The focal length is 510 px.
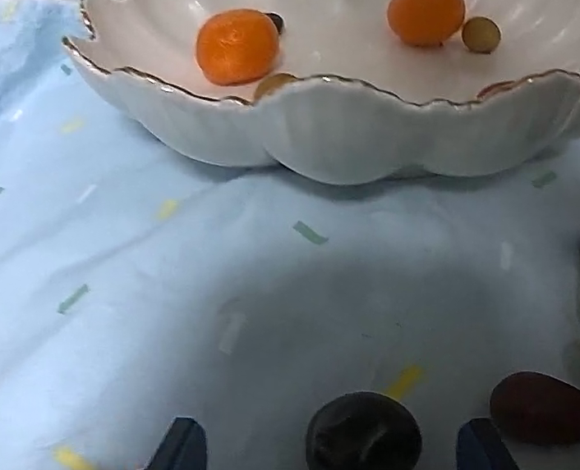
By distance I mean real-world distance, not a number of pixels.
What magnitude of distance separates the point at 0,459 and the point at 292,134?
0.441 ft

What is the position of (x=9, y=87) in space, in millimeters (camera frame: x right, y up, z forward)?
(-183, 101, 284)

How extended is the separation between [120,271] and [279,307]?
0.062 m

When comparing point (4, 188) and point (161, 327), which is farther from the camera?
point (4, 188)

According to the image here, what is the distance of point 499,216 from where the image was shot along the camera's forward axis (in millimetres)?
180

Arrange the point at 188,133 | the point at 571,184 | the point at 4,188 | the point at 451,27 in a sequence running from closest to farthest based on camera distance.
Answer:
the point at 188,133, the point at 571,184, the point at 4,188, the point at 451,27

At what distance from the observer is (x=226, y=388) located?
14.1 cm

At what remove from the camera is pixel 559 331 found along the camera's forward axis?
14.2 centimetres

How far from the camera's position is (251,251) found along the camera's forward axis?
0.587 ft

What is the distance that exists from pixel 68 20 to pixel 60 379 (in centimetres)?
25.6

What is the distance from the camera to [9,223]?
0.694 feet

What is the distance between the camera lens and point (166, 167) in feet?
0.729

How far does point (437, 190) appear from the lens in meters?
0.193

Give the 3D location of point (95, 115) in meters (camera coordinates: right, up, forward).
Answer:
(-0.111, 0.071, 0.270)

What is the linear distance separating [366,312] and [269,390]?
1.57 inches

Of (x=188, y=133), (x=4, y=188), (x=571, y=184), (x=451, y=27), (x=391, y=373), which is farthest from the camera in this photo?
(x=451, y=27)

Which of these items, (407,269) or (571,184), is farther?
(571,184)

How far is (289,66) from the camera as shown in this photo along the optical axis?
0.273 meters

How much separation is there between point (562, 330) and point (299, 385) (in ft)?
0.281

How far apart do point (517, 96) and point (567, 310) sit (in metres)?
0.074

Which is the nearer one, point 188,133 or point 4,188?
point 188,133

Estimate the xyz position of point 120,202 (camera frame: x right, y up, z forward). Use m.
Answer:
(-0.073, 0.015, 0.208)

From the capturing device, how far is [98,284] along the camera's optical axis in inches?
6.88
